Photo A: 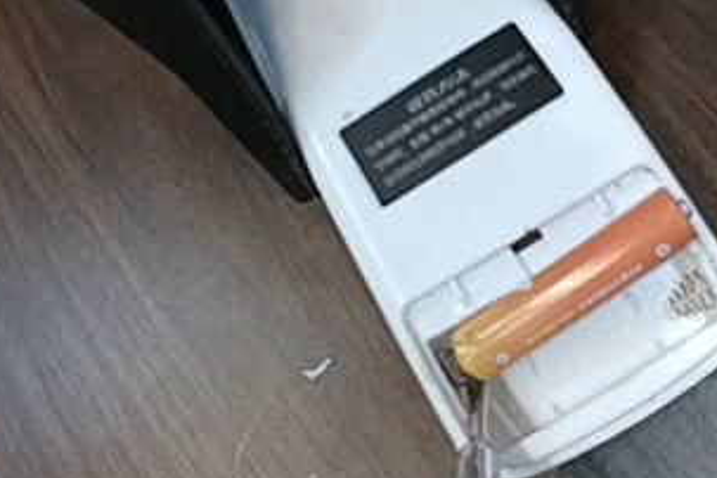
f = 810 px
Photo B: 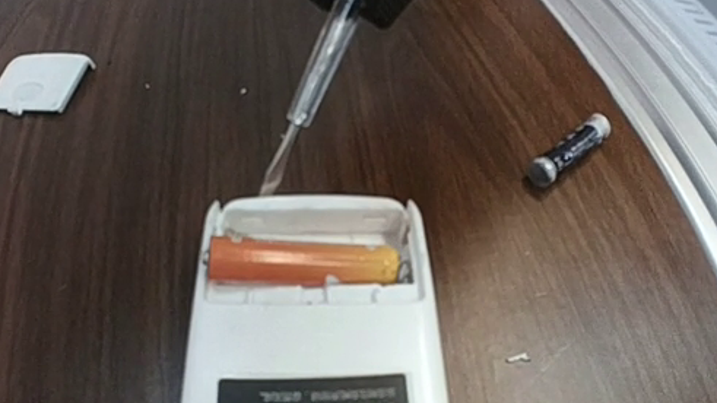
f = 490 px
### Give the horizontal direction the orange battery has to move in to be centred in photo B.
right

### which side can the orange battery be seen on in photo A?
right

